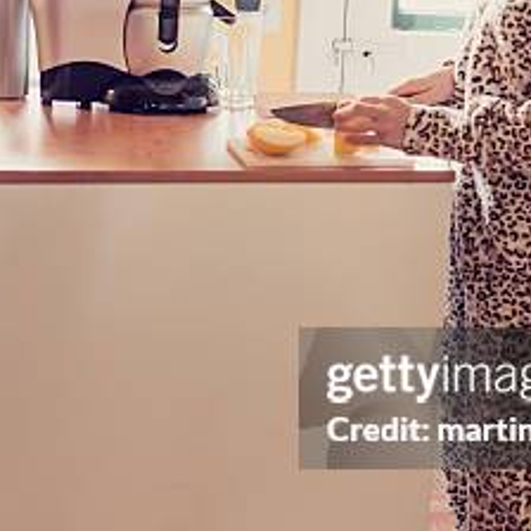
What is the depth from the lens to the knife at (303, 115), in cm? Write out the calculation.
Edge pixels: (270, 112), (334, 116)
Actual size across the line of sight ≈ 9.3 cm
Size in pixels = √((334 - 270)² + (116 - 112)²) = 64 px
Focal length ≈ 1390 px
Distance = focal length × actual size / size in pixels = 1390 × 9.3 / 64 = 202.0 cm
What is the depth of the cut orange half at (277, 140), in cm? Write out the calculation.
Edge pixels: (247, 127), (306, 145)
Actual size across the line of sight ≈ 7.9 cm
Size in pixels = √((306 - 247)² + (145 - 127)²) = 62 px
Distance = focal length × actual size / size in pixels = 1390 × 7.9 / 62 = 177.1 cm
